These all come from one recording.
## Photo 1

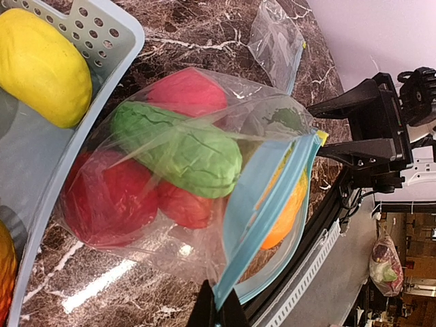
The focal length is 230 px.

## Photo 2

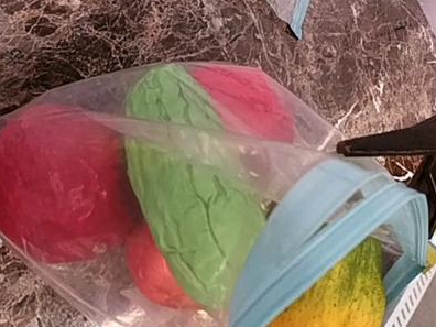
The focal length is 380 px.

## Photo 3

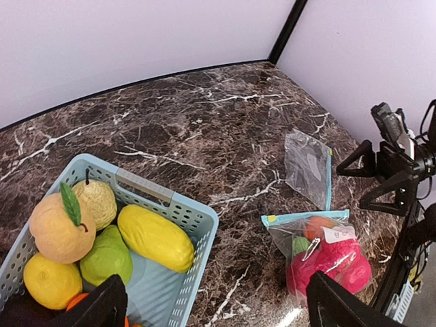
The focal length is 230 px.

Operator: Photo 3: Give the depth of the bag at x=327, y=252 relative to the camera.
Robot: 28.7 cm.
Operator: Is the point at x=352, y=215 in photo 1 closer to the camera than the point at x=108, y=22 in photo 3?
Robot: No.
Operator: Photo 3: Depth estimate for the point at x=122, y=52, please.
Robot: 46.2 cm.
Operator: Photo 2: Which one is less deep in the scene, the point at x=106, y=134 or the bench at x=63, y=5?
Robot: The point at x=106, y=134.
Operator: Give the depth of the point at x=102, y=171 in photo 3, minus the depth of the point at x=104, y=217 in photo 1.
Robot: 15.0 cm.
